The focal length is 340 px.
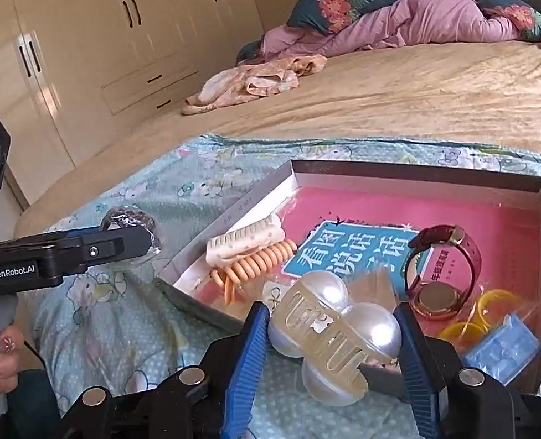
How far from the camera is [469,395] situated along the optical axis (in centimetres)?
5.9

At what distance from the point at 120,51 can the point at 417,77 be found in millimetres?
2015

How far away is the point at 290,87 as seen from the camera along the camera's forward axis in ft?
3.36

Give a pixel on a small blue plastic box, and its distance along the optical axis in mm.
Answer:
(500,350), 137 mm

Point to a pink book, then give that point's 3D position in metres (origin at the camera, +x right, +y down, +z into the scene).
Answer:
[362,246], at (0.082, 0.025, 0.296)

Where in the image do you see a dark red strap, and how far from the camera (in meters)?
(439,273), 0.240 meters

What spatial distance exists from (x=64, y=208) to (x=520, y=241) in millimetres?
920

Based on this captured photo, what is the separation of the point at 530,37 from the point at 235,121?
4.058ft

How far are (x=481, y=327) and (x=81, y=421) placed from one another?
0.21 meters

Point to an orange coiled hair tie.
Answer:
[256,268]

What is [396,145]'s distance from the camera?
17.76 inches

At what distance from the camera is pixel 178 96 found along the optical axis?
238.4cm

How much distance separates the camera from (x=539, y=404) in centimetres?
5.3

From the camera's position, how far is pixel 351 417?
180 mm

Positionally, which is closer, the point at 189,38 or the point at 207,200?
the point at 207,200

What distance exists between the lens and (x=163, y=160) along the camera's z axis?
2.326 ft

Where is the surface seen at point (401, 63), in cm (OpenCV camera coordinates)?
(40.5, -51.3, 95.7)

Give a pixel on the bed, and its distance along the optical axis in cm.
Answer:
(444, 85), 65.2 cm

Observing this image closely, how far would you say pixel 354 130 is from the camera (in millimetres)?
548

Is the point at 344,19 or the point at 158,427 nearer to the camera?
the point at 158,427

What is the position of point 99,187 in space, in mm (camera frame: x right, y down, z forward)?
(-437, -82, 784)

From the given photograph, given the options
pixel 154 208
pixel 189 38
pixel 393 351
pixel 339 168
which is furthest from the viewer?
pixel 189 38
